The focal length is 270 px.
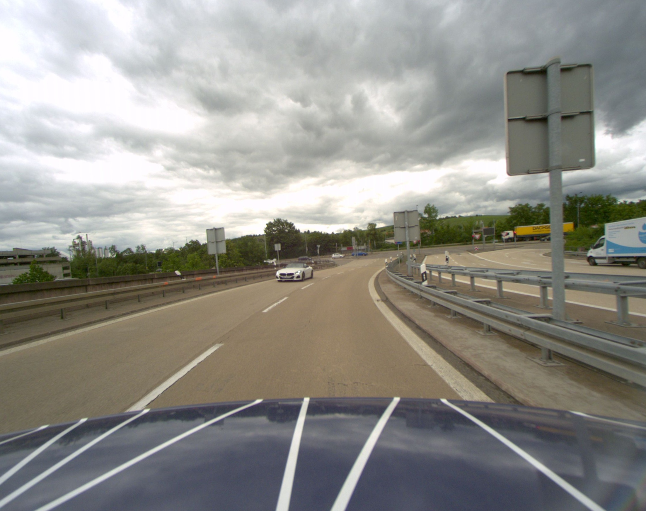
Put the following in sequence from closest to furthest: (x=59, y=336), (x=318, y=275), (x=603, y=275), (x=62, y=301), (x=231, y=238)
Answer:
(x=59, y=336) < (x=62, y=301) < (x=603, y=275) < (x=318, y=275) < (x=231, y=238)

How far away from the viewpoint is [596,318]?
517cm

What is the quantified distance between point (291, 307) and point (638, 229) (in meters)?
21.3

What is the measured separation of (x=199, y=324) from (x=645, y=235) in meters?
23.8

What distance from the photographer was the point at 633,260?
1795 cm

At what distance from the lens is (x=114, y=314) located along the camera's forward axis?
786cm

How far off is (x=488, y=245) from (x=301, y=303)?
71505 millimetres

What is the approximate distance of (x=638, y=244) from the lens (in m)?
16.9

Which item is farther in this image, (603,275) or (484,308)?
(603,275)

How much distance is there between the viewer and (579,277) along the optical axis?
13.7m

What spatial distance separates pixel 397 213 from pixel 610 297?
10.6 m

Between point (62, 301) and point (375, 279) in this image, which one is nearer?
point (62, 301)

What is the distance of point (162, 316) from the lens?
7.77m

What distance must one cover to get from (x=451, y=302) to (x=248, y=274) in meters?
14.1

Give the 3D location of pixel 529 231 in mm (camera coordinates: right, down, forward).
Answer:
(54499, -6318, 75024)

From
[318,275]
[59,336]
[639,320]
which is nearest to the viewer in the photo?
[639,320]

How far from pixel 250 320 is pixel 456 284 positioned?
8426 mm

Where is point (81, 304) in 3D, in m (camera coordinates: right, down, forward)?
(-6.54, 1.33, 6.74)

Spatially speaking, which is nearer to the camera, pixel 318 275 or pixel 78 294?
pixel 78 294

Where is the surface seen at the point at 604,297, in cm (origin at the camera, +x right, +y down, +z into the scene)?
(394, 61, 402)

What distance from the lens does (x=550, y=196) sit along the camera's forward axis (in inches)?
163

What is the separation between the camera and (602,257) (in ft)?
65.3

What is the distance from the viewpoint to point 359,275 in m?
23.8
